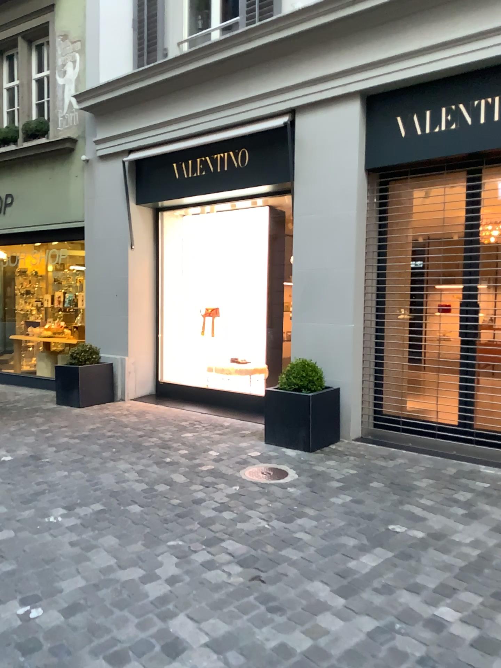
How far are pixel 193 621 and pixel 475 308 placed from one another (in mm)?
3360

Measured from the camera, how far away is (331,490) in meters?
3.74

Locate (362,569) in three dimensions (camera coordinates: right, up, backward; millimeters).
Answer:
(545, -1166, -2660)

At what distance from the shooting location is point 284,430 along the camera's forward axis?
488 centimetres

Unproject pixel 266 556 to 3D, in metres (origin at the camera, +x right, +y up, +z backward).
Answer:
(0.08, -1.16, -2.80)

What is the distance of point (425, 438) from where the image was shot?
15.7 ft

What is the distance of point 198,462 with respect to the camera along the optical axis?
4402 millimetres

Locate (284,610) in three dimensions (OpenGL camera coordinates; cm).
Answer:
(15, -120, -233)

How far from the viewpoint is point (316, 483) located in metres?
3.89

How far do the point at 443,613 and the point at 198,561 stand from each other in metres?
1.15

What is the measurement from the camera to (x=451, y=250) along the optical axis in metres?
4.69

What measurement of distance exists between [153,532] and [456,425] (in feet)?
9.35

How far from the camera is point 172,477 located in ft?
13.2

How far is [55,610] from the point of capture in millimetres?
2332

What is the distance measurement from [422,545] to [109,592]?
1.60 m

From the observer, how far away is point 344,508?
3.41m
